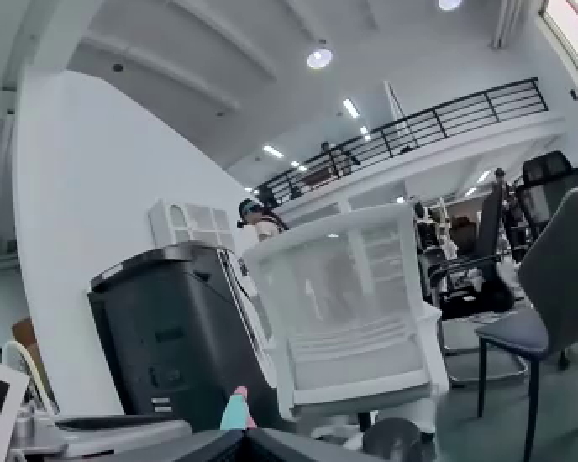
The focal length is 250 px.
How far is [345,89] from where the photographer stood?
5668 millimetres

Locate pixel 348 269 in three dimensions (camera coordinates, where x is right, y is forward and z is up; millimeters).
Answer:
(152, 641, -93)

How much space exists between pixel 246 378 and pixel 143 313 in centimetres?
49.2

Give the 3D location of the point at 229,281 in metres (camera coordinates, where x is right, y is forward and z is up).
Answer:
(-0.262, 1.087, -0.217)

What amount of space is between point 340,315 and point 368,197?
17.080ft

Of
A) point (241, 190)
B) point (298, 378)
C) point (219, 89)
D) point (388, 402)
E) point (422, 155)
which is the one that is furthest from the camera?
point (219, 89)

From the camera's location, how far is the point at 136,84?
14.605ft

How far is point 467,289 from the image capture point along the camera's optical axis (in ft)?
4.242

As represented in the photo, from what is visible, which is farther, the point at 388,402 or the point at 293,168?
the point at 293,168

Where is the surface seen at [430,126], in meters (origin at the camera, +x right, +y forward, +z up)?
(2.684, 4.745, 2.068)

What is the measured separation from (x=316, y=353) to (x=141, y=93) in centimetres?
597.4

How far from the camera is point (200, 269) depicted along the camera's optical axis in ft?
3.037

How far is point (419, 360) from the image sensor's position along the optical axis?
602 millimetres

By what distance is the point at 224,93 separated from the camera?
5848 millimetres

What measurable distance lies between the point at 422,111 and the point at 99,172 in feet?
17.660

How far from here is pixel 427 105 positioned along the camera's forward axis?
500.3 cm

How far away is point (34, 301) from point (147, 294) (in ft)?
1.556

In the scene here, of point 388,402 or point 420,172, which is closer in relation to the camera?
point 388,402

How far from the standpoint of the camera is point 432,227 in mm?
3269

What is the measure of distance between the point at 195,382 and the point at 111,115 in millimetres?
2947

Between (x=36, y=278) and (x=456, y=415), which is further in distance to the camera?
(x=456, y=415)

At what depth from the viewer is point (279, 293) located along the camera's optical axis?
66.6cm

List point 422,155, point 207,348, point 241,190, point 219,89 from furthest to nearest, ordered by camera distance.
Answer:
point 219,89 > point 422,155 > point 241,190 > point 207,348
